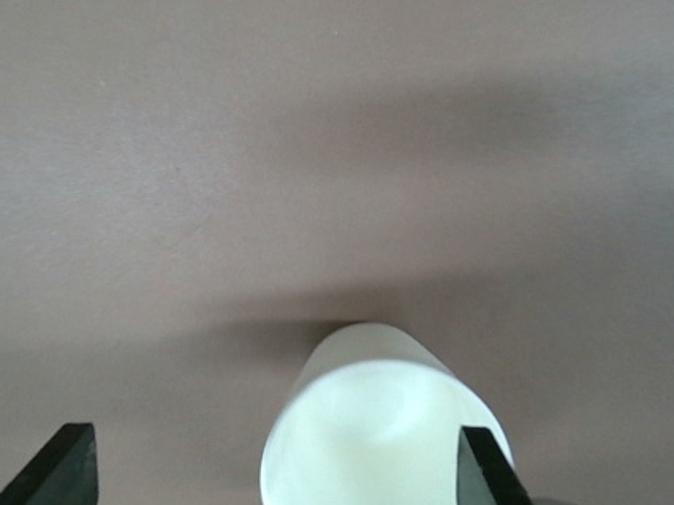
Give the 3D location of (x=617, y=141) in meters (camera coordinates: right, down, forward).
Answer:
(0.117, -0.047, 0.258)

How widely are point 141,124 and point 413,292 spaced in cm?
13.6

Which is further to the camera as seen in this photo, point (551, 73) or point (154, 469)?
point (154, 469)

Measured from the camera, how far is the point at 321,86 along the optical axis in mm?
252

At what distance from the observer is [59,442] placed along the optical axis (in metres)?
0.138

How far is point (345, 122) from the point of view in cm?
25.5

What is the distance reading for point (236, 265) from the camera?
263 millimetres

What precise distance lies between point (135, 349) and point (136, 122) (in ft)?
0.321

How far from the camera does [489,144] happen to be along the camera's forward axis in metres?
0.258

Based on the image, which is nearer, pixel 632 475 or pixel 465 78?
pixel 465 78

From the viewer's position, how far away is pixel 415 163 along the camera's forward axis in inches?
10.16

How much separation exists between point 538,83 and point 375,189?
8.0 centimetres

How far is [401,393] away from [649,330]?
0.364ft

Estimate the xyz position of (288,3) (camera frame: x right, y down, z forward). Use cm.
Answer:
(-2.0, -10.2, 24.7)

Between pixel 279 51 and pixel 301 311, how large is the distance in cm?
11.0

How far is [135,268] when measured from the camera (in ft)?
0.860

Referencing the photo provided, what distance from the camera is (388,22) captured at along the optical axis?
0.249 m

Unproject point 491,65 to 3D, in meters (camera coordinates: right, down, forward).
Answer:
(0.064, -0.077, 0.253)

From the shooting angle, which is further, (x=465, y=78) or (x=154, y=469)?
(x=154, y=469)

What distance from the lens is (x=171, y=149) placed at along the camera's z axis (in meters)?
0.255

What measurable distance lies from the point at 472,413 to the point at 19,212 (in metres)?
0.201
